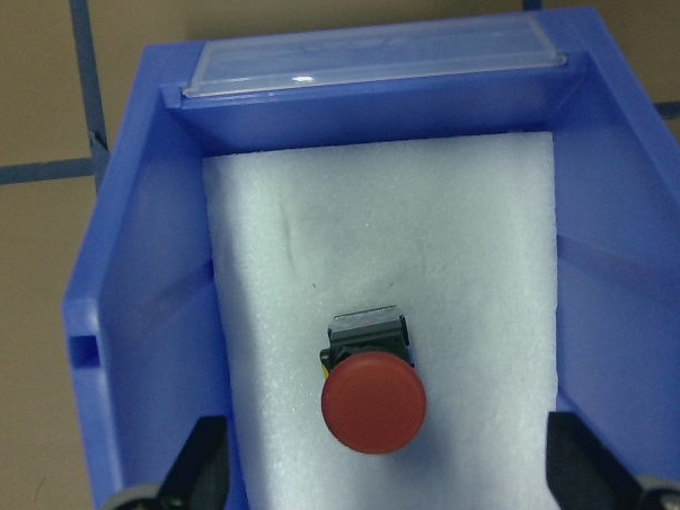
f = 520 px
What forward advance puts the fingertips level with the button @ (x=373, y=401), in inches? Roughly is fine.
1 inch

